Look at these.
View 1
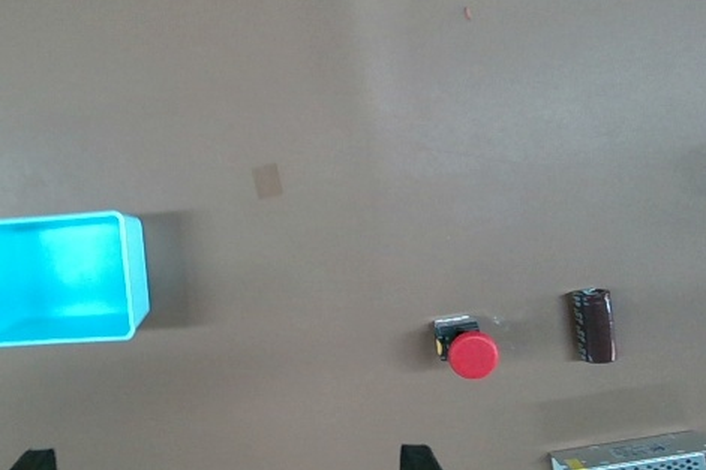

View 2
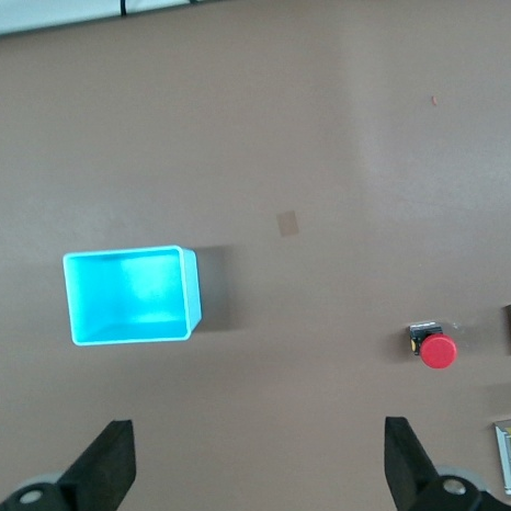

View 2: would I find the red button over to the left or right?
right

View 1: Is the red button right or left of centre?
right

